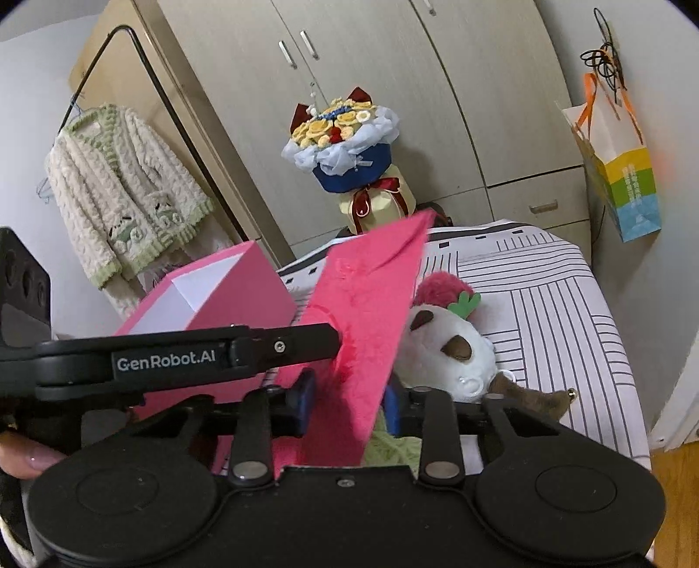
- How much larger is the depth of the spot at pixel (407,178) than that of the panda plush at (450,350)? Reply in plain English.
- Approximately 28 inches.
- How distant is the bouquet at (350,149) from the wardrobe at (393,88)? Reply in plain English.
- Somewhere around 12 inches.
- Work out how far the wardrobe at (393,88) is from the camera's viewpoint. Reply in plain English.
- Looks like 30 inches.
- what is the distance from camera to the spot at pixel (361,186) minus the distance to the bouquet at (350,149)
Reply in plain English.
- About 4 inches further away.
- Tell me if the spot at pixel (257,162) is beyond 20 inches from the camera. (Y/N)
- Y
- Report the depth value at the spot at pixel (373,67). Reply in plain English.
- Around 29 inches.
